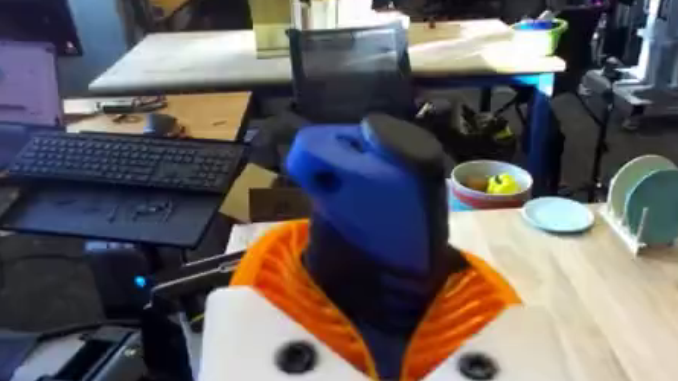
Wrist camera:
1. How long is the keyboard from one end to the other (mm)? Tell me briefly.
437 millimetres.
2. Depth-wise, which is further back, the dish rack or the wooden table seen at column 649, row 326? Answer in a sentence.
The dish rack is farther.
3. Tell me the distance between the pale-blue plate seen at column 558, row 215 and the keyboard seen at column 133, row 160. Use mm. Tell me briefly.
About 784 millimetres, straight-line.
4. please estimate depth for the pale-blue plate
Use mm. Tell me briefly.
931 millimetres, roughly.
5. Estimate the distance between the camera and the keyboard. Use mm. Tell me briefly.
Maybe 1058 millimetres.
